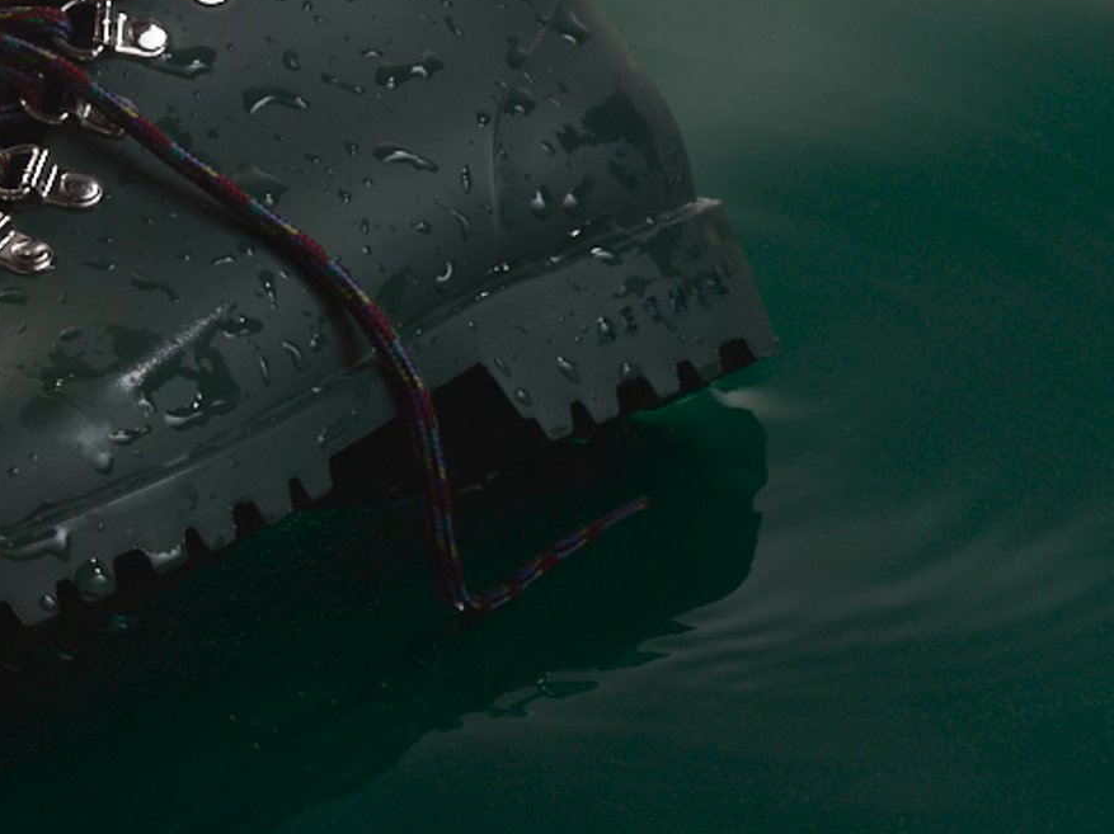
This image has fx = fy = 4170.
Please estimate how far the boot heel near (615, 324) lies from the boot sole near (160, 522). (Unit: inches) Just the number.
4.8

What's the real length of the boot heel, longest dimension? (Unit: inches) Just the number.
3.0

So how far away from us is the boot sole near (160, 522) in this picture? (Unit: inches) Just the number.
35.4

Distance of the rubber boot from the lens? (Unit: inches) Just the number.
36.6

